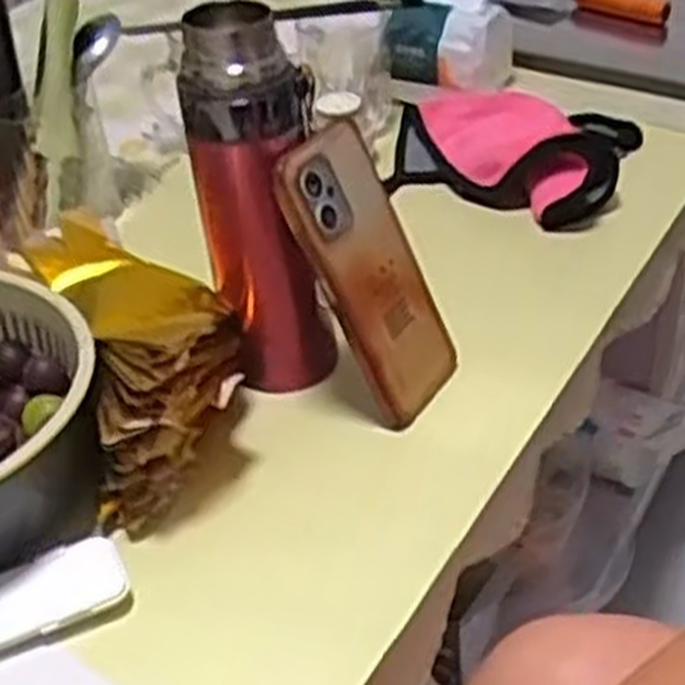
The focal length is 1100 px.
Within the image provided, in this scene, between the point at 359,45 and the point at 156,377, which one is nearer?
the point at 156,377

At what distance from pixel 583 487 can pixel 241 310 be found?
0.452 metres

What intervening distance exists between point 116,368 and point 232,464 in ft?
0.307

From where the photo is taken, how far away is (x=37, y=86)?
0.840 m

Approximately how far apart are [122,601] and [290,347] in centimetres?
19.5

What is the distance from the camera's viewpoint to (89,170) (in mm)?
833

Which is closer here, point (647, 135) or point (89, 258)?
point (89, 258)

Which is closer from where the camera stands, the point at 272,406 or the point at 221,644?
the point at 221,644

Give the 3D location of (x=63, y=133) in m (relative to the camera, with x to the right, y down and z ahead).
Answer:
(-0.193, -0.143, 0.820)

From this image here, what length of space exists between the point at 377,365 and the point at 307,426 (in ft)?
0.185

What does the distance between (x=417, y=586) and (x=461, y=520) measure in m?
0.054

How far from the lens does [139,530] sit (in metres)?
0.593

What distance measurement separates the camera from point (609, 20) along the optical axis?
111.0cm

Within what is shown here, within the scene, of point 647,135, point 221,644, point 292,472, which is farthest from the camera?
point 647,135

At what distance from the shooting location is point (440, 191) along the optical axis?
865 mm

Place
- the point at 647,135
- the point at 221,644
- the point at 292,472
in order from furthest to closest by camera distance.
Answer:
1. the point at 647,135
2. the point at 292,472
3. the point at 221,644

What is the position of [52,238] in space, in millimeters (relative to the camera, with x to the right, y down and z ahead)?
(-173, -60, 699)

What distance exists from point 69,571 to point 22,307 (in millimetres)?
182

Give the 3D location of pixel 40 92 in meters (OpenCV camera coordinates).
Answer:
(-0.208, -0.172, 0.823)

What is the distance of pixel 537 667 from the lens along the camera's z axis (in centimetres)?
51.5

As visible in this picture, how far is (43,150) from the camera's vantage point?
2.727ft

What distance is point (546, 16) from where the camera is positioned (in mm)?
1136

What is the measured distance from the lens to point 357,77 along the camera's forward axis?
3.202 feet
